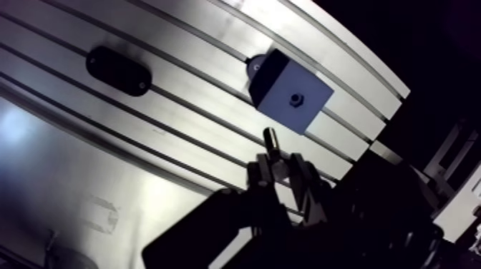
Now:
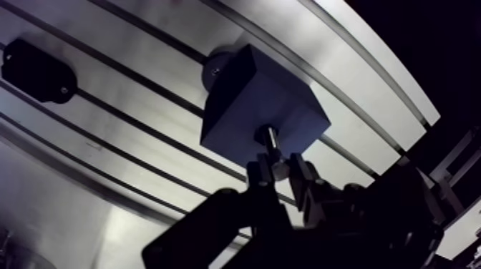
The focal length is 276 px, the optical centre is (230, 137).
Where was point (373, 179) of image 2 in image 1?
[367, 145]
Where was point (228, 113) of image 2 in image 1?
[274, 86]
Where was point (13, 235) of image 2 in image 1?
[58, 236]
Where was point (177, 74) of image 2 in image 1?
[228, 71]
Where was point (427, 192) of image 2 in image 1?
[424, 187]
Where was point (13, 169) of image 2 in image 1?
[77, 160]
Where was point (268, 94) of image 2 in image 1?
[296, 73]
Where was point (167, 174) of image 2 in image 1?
[216, 151]
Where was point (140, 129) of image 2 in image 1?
[199, 114]
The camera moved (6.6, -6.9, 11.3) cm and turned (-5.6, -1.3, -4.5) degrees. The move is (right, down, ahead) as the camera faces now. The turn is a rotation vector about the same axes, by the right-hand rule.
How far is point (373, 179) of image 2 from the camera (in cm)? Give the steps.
Same point in image 1: (367, 145)
Lens distortion: too large to triangulate
Estimated depth ≈ 33.6 cm
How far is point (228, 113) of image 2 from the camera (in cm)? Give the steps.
Same point in image 1: (274, 86)
Lens distortion: small
With the camera's turn undone = (274, 86) rotated by (5.6, 1.3, 4.5) degrees = (287, 61)
Parallax in x = 287 - 228 = 59 px
Pixels from centre = 287 - 230 = 57 px
Depth = (focal length · move right - pixels from centre · move ahead) / parallax = (276 · 6.6 - 57 · 11.3) / 59 = (1821.6 - 644.1) / 59 = 1177.5 / 59 = 20.0 cm
